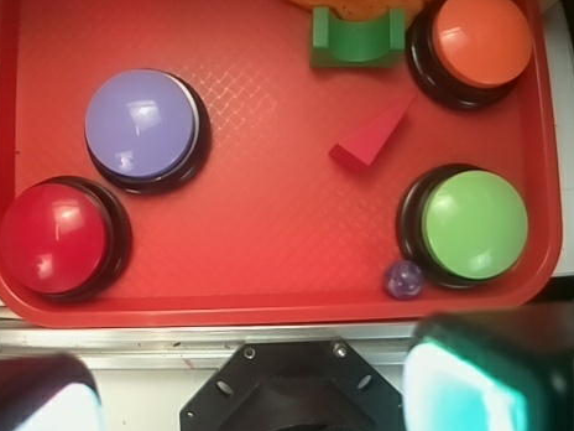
distance from camera to the small matte red wedge block seen at (370, 136) - 26.5 cm
the green button seen at (473, 223) depth estimate - 25.5 cm
lens-to-green arch block seen at (358, 39) distance - 27.9 cm
width across the small purple ball seen at (403, 278) - 2.6 cm
the red tray seen at (255, 265) depth value - 28.9 cm
